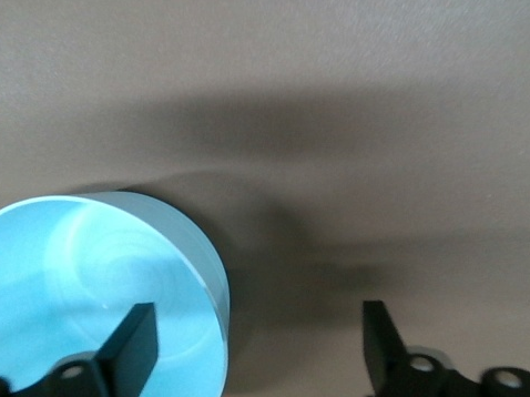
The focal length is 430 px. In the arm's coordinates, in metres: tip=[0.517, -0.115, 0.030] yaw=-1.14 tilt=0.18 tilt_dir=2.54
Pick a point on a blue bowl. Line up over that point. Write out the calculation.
Blue bowl: pixel (77, 299)
Spot straight below the gripper: (279, 272)
Error right in the picture ≈ -0.105 m
Error up in the picture ≈ -0.019 m
Picture right, in the arm's axes = (cos(yaw), sin(yaw)) = (cos(-1.14), sin(-1.14)) = (0.418, -0.909)
Picture up, in the arm's axes = (-sin(yaw), cos(yaw)) = (0.909, 0.418)
Move = error right × picture right + error up × picture up = -0.105 × (0.418, -0.909) + (-0.019) × (0.909, 0.418) = (-0.061, 0.088) m
New position = tip + move = (0.517, -0.115) + (-0.061, 0.088) = (0.456, -0.027) m
Length of the move = √((-0.061)² + 0.088²) = 0.107 m
Lined up before the move (within 0.02 m)? 0.107 ≥ 0.02, so no
